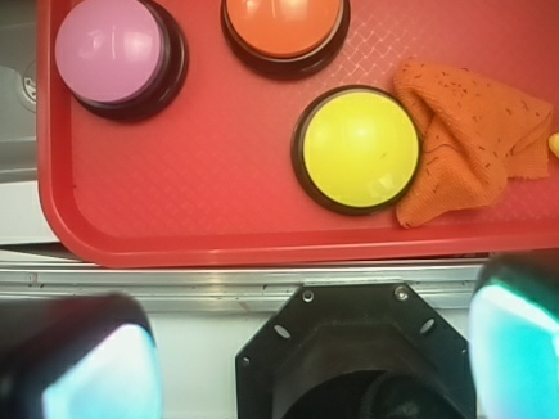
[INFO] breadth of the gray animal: no gray animal visible
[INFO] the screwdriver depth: not in view
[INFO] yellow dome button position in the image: x=357, y=148
